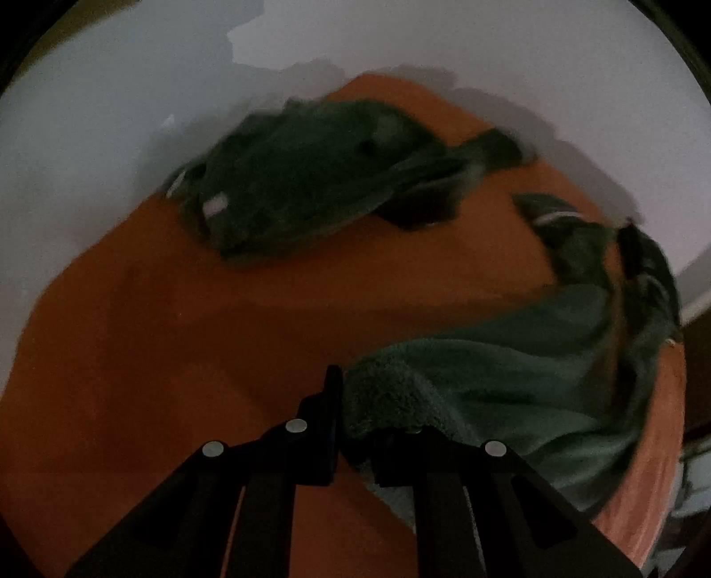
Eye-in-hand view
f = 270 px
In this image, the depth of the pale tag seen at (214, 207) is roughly 0.242 m.
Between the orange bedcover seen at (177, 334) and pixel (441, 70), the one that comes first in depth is the orange bedcover seen at (177, 334).
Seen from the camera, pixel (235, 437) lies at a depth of 0.218 m.
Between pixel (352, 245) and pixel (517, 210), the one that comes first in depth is pixel (352, 245).
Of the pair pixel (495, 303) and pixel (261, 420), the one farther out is pixel (495, 303).
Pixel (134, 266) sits 0.279 m from the camera.
